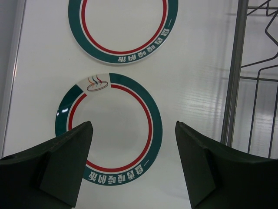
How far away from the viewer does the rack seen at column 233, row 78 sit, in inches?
8.0in

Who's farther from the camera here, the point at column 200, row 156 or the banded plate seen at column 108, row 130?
The banded plate seen at column 108, row 130

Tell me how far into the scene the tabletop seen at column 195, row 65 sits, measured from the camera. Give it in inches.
11.7in

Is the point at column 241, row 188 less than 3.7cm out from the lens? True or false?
False

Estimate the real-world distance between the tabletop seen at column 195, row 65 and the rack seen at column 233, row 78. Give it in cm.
10.1cm

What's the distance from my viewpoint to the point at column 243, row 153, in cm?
7.8cm

